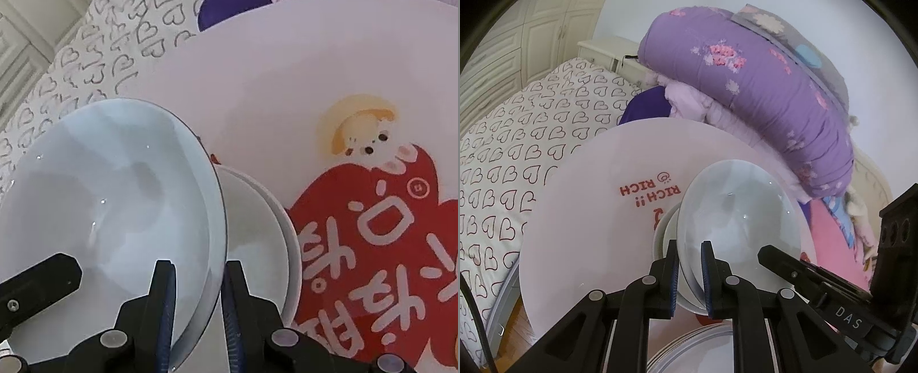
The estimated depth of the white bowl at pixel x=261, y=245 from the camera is 148 mm.
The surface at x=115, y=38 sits 1066 mm from the camera.
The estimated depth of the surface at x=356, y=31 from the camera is 274 mm.
